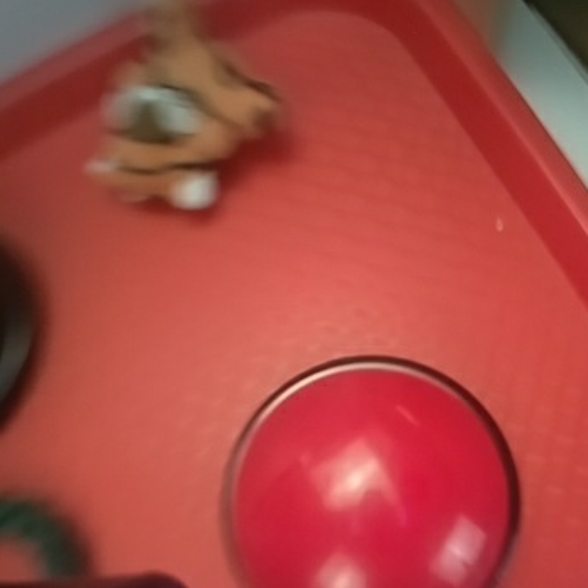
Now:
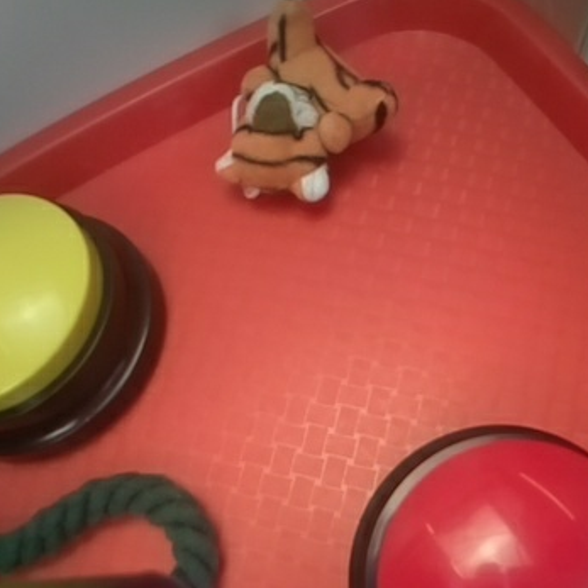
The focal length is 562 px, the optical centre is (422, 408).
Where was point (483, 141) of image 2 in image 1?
[386, 142]
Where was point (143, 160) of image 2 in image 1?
[29, 155]
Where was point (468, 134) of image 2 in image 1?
[370, 134]
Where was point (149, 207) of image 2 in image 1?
[34, 208]
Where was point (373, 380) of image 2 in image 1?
[254, 401]
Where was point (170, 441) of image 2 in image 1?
[47, 459]
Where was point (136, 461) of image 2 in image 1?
[14, 479]
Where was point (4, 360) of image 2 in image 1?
out of view
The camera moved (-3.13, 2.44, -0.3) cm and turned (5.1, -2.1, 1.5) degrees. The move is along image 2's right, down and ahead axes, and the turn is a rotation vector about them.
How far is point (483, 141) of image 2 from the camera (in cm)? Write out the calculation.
Same point in image 1: (386, 142)
Lens distortion: small
With the camera's turn undone = (386, 142) rotated by (-5.1, 2.1, -1.5) degrees = (402, 202)
Shift in x = 402 − 483 = -81 px
Pixels from centre = 402 − 422 = -20 px
Depth = (focal length × move right − pixels from centre × move ahead) / shift = (562 × (-3.13) − (-20) × (-0.3)) / (-81) = (-1759.06 − 6) / (-81) = -1765.06 / (-81) = 21.8 cm
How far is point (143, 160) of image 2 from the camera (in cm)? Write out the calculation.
Same point in image 1: (29, 155)
Lens distortion: too large to triangulate
Estimated depth ≈ 20.8 cm
